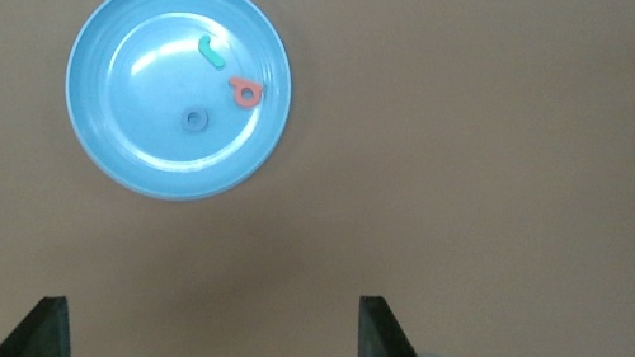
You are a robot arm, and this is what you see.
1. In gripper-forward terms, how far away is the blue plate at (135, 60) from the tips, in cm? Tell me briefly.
Around 29.7 centimetres forward.
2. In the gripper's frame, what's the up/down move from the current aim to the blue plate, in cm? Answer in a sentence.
That's 9.2 centimetres up, gripper frame.
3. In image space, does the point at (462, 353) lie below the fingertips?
Yes.
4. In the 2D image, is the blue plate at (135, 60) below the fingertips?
No.
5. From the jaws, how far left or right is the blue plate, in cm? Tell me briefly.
Around 9.2 centimetres to the left.
